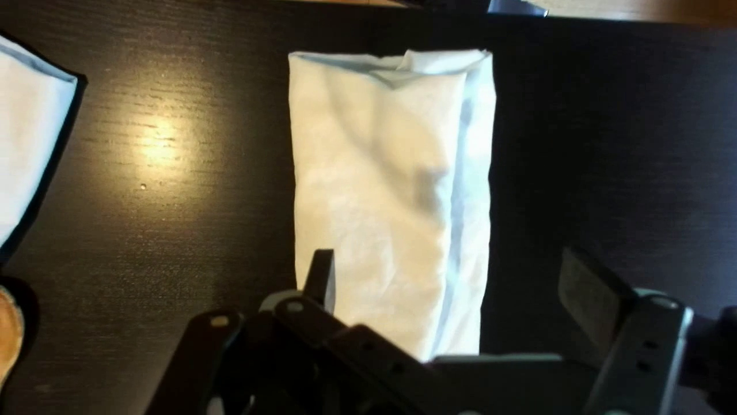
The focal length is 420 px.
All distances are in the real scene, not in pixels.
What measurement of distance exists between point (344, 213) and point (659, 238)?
25.3 cm

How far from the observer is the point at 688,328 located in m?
0.106

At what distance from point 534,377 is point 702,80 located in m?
0.327

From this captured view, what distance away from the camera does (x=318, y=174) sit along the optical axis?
0.307 metres

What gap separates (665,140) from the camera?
1.046ft

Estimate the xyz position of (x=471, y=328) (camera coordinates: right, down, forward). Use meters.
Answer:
(0.080, 0.094, 0.333)

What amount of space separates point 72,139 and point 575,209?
1.240 ft

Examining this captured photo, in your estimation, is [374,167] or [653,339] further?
[374,167]

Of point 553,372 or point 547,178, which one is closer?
point 553,372

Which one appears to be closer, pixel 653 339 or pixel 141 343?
pixel 653 339

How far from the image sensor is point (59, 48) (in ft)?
0.941

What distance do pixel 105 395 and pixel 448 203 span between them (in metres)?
0.328

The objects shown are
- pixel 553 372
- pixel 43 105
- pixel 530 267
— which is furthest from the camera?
pixel 530 267

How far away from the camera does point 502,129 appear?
1.024ft

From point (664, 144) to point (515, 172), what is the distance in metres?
0.114

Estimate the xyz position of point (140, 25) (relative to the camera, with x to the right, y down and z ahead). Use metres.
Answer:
(-0.155, -0.124, 0.286)

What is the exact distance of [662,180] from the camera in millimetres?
327

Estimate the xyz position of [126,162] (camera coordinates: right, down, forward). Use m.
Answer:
(-0.178, -0.034, 0.309)

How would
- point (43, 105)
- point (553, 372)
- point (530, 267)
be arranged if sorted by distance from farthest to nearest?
point (530, 267)
point (43, 105)
point (553, 372)

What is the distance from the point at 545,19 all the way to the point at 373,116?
0.449 ft

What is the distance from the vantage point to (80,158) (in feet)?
1.005

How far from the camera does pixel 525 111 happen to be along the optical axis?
1.016 feet

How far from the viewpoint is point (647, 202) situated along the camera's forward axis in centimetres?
33.1
